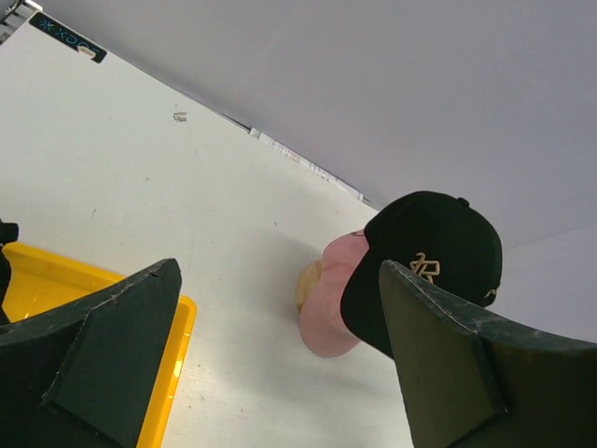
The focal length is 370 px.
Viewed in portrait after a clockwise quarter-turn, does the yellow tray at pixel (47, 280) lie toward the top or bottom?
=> top
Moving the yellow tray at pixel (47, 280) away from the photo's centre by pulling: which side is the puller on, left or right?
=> left
